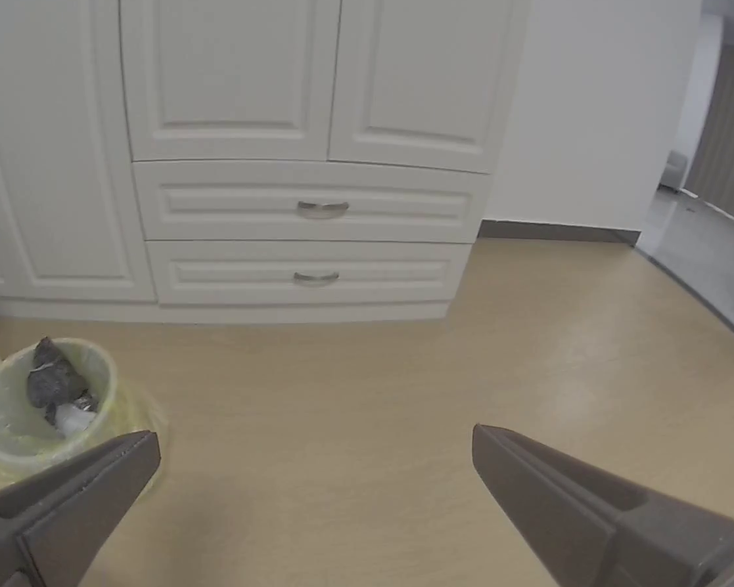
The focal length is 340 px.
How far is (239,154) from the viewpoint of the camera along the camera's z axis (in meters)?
0.596

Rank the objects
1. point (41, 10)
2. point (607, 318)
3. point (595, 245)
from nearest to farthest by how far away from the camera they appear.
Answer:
point (41, 10)
point (607, 318)
point (595, 245)

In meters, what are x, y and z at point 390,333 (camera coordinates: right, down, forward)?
(0.067, 0.109, 0.948)

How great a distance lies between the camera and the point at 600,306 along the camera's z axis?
124.3 cm

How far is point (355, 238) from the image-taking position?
0.777m

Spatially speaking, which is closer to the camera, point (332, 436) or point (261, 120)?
point (261, 120)

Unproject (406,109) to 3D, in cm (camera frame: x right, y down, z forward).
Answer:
(8.8, -36.1, 62.9)

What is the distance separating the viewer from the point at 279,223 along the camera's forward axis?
70.6cm

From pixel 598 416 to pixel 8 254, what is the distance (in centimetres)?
155.1

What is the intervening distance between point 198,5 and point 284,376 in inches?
30.39

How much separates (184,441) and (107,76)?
0.714 meters

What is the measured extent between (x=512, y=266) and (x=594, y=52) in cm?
99.3

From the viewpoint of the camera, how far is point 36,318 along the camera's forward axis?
0.689 meters

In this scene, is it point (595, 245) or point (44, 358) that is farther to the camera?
point (595, 245)

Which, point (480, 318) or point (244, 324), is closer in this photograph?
point (244, 324)

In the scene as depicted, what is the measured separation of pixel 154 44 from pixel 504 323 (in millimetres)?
1145

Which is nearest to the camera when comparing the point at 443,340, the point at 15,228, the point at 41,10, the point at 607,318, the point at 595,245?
the point at 41,10

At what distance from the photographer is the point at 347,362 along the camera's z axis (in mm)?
832

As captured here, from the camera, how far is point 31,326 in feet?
2.190

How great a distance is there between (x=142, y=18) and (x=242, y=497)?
862 mm

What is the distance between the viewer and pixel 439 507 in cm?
57.6

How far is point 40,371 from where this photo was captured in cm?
36.5

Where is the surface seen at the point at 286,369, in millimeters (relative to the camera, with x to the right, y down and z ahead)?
(-185, 181, 779)
